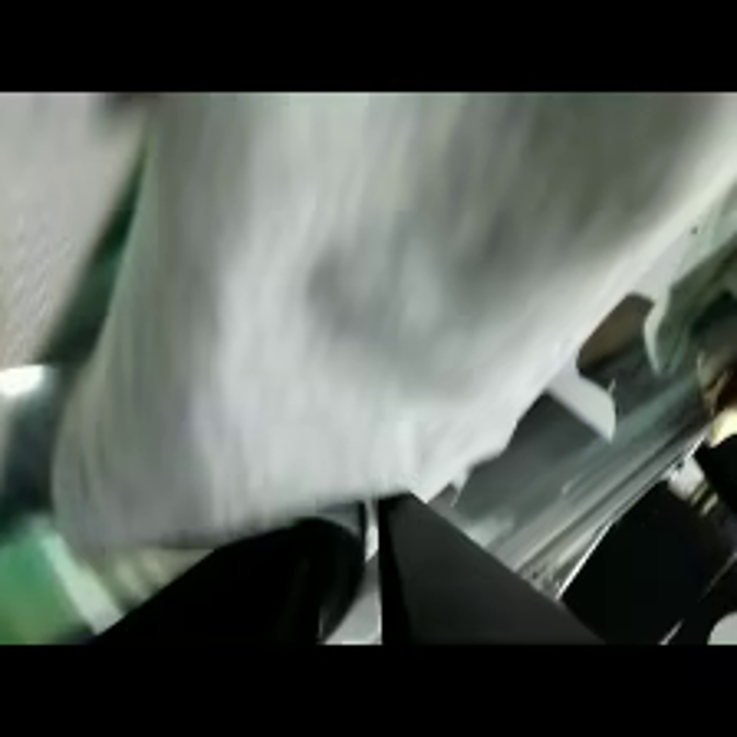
Relative to the camera, the spot at [544, 567] sits at a depth of 456 mm.
The camera is separated from the spot at [669, 544] by 545 mm.
The direct distance between the spot at [686, 567] and the spot at [722, 531] works out to 39 mm.
